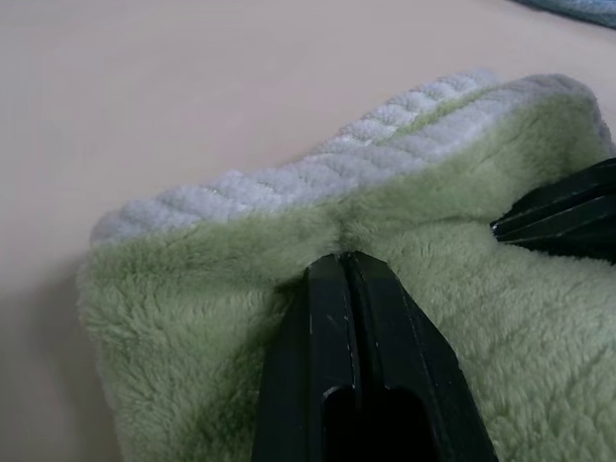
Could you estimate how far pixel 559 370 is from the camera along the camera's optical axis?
0.068 metres

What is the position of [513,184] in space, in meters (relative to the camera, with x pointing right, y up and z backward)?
(0.058, 0.013, -0.110)

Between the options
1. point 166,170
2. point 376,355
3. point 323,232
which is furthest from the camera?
point 166,170

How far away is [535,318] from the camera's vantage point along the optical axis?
0.080 m

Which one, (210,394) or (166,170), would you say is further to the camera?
(166,170)

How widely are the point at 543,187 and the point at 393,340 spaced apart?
80 millimetres

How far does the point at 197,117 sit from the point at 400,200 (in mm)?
97

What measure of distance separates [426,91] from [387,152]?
0.122 ft

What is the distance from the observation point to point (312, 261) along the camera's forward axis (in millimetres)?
88

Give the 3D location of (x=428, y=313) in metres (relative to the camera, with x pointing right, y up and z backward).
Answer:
(0.027, -0.018, -0.087)

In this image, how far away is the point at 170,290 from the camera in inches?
3.05

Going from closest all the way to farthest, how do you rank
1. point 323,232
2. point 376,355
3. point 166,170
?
point 376,355 → point 323,232 → point 166,170

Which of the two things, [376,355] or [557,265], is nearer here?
[376,355]

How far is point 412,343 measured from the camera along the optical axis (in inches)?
2.47

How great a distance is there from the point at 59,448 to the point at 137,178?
0.081 metres

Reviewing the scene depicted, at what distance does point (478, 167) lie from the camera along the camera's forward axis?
0.335 ft

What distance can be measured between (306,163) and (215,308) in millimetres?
44

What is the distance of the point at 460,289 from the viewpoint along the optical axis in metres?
0.091

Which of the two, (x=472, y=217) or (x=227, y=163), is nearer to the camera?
(x=472, y=217)

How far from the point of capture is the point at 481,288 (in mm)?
91

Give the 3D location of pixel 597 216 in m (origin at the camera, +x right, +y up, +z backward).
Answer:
(0.077, 0.004, -0.104)

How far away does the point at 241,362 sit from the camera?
0.256 feet

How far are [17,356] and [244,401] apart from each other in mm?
52
